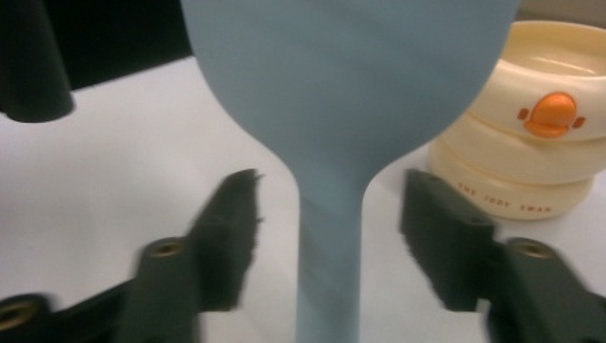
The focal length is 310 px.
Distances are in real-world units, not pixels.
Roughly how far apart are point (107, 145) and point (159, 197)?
101 millimetres

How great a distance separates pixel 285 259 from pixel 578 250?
180 mm

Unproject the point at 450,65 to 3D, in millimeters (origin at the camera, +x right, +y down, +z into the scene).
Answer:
(30, -21, 62)

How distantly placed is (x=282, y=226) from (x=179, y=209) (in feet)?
0.263

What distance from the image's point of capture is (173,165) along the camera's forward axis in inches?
10.56

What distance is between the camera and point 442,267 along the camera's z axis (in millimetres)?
77

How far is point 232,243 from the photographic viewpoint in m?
0.071

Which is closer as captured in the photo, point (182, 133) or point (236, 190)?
point (236, 190)

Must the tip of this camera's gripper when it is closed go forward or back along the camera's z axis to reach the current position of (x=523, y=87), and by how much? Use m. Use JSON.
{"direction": "forward", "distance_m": 0.038}

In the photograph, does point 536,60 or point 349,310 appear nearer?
point 349,310

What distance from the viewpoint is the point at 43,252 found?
210 millimetres

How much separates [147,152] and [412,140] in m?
0.268

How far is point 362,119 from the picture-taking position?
0.068m

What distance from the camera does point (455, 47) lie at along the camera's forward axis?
0.060 m

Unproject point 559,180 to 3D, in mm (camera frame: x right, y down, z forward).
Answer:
(147, 5, 176)

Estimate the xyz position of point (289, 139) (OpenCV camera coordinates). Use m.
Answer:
(-0.003, -0.008, 0.074)

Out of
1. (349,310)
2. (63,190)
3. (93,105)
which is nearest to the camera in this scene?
(349,310)

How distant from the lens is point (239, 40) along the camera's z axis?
0.204ft

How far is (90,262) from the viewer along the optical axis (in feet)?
0.665

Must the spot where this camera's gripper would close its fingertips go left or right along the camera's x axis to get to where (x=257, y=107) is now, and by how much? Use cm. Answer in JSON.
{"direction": "left", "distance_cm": 1.9}

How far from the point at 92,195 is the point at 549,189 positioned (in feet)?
1.054

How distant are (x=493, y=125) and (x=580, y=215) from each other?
104 millimetres

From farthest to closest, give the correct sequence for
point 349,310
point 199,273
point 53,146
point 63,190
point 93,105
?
1. point 93,105
2. point 53,146
3. point 63,190
4. point 349,310
5. point 199,273

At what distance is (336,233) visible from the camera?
8.4 centimetres

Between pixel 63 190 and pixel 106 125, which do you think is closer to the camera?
pixel 63 190

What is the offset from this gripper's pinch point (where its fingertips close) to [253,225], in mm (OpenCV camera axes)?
(-23, 10, -19)

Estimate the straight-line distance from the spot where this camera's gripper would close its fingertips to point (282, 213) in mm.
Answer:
117
